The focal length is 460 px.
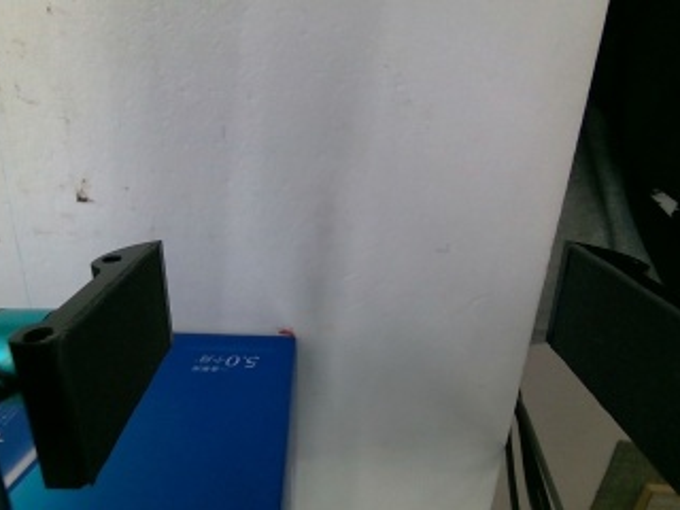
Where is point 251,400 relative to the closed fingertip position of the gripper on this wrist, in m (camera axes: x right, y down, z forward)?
(-0.047, 0.063, 0.108)

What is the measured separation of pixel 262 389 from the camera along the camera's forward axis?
22.9 centimetres

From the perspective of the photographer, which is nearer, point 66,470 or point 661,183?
point 66,470

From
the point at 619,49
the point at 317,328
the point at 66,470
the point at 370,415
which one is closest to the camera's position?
the point at 66,470

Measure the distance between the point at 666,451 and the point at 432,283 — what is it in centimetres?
19.5

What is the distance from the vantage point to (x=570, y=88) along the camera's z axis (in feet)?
0.77

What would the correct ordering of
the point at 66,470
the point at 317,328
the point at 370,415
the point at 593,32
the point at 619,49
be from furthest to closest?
1. the point at 619,49
2. the point at 370,415
3. the point at 317,328
4. the point at 593,32
5. the point at 66,470

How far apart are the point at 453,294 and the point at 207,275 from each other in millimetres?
144

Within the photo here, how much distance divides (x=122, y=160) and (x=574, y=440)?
1251 mm

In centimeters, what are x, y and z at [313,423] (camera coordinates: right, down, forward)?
(-1.8, 11.1, 30.3)

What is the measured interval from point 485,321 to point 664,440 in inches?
8.18

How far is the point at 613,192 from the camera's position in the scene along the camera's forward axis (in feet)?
1.20

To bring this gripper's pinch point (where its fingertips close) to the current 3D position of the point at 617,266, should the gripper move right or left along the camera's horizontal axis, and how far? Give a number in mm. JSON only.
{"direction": "right", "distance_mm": 48}

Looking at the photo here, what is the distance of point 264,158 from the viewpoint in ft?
0.79

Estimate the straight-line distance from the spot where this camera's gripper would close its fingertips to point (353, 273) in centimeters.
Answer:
15.2

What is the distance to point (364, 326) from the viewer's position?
27.8 cm

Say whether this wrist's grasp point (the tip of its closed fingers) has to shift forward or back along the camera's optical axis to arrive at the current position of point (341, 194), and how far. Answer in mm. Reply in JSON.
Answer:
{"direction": "forward", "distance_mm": 135}

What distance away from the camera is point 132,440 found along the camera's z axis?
0.628ft

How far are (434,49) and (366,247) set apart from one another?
0.11 m

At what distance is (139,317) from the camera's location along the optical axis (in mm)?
86

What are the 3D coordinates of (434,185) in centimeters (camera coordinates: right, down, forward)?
(5.0, -3.7, 25.0)

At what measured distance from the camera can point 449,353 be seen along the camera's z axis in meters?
0.29

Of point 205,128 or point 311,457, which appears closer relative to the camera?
point 205,128

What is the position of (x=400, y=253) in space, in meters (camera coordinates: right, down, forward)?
(0.034, -0.001, 0.263)

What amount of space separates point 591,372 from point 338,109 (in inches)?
6.96

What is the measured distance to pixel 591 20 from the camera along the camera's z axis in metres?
0.23
